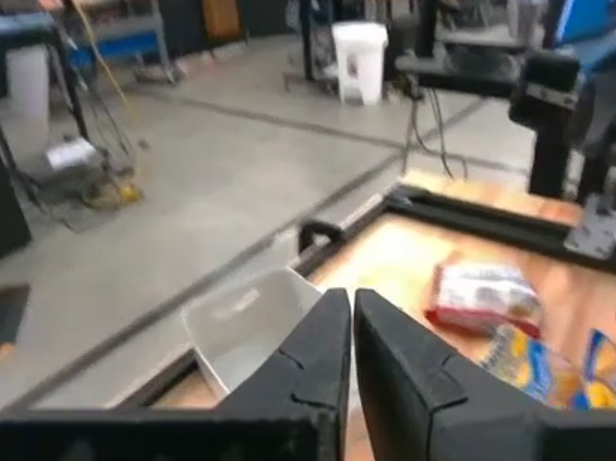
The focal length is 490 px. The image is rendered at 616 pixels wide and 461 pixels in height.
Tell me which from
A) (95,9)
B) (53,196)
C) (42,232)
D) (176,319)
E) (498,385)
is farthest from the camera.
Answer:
(95,9)

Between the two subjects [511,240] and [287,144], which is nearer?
[511,240]

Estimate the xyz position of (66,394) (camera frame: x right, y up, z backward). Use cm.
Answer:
(-84.0, -57.1, -168.3)

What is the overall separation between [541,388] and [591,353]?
0.206 feet

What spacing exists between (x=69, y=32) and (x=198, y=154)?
3.868ft

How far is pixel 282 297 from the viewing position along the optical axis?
0.573 m

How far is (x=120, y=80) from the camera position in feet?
17.956

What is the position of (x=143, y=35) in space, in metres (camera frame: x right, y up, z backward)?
(-1.784, 2.113, -5.194)

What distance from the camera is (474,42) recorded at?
46.38 inches

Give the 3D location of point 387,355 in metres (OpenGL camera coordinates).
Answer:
(0.012, -0.019, -0.075)

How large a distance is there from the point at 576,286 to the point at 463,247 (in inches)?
6.23

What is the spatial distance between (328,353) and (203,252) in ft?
8.185

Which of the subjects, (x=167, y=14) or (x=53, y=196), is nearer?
(x=53, y=196)

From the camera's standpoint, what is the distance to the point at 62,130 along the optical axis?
386.4cm

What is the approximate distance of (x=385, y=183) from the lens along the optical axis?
3188 millimetres

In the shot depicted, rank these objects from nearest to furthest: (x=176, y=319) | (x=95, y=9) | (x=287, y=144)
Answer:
(x=176, y=319), (x=287, y=144), (x=95, y=9)

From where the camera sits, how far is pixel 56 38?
120.71 inches

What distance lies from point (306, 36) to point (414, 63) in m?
4.306

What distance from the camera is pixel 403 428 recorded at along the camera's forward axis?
6.9cm

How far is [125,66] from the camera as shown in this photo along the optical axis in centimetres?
543.8

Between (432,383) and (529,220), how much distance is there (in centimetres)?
77.9

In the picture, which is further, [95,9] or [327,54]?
[327,54]

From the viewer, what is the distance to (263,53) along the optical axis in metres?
6.710
